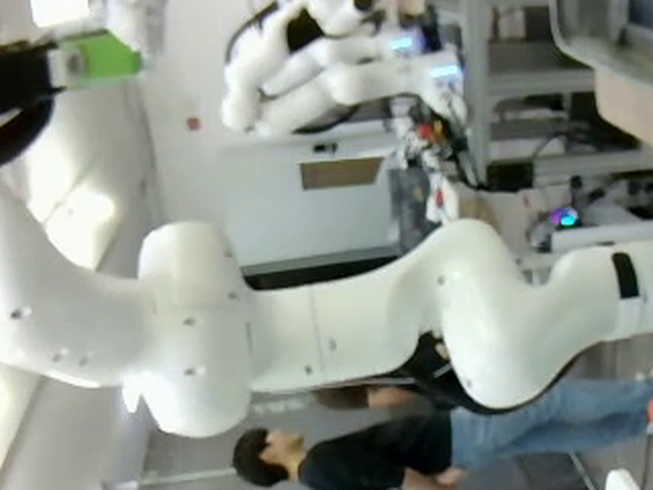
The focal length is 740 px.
- How far away from the viewer does the surface at column 392, row 154 sit?
(A) 3.0 meters
(B) 4.4 meters
- A
- For the surface at column 209, row 121 and the surface at column 529, row 39, which is farther from the camera?
(A) the surface at column 209, row 121
(B) the surface at column 529, row 39
- A
- The surface at column 158, row 178 or the surface at column 449, row 170: which one is nearer the camera?
(A) the surface at column 449, row 170
(B) the surface at column 158, row 178
- A
- Depth reading at the surface at column 107, row 452?
(A) 3.6 meters
(B) 7.4 meters
(C) 1.8 meters
(D) 0.9 meters
- A
- Estimate how far from the lens the surface at column 176, row 137 is.
(A) 3.1 meters
(B) 1.7 meters
(C) 5.8 meters
- C
- What distance separates the surface at column 107, row 452 from the surface at column 449, row 170?
(A) 4.7 meters
(B) 2.3 meters
- B
- I'd like to know the distance between the surface at column 392, row 154 and the surface at column 176, row 137.
(A) 2.2 meters
(B) 3.2 meters
(C) 4.6 meters
- B
- how far between the surface at column 529, row 39 and the surface at column 209, row 121
(A) 3.6 meters
(B) 12.3 meters
(C) 6.6 meters
- A
